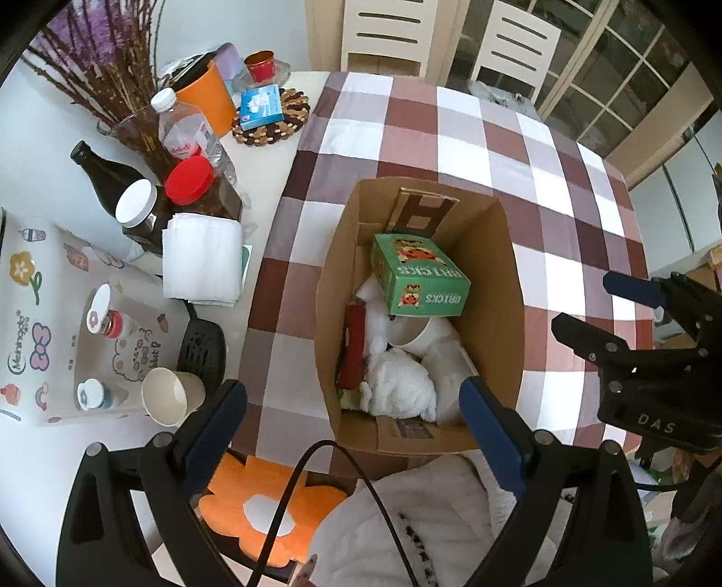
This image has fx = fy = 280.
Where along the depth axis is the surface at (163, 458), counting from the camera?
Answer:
5.5 centimeters
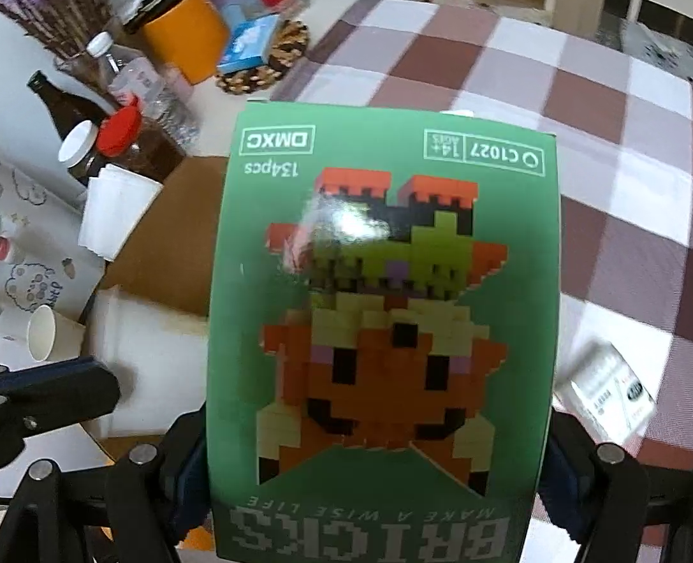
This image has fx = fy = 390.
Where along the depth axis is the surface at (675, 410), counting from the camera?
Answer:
21.4 centimeters
